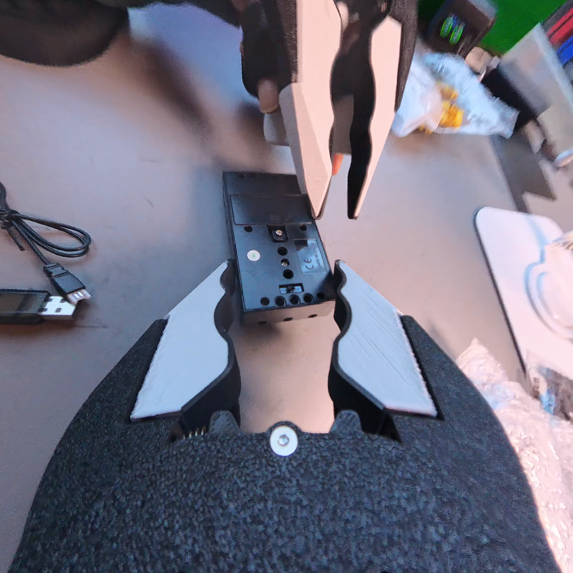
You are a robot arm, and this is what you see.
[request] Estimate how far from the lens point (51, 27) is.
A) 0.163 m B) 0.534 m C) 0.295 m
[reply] A) 0.163 m
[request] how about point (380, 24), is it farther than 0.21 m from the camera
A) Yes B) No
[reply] B) No
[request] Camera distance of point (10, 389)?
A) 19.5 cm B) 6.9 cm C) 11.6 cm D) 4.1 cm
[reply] C) 11.6 cm
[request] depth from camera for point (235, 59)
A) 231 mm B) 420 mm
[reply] A) 231 mm
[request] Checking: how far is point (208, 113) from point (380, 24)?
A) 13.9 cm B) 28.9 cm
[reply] A) 13.9 cm
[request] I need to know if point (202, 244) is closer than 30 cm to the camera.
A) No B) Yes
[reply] B) Yes
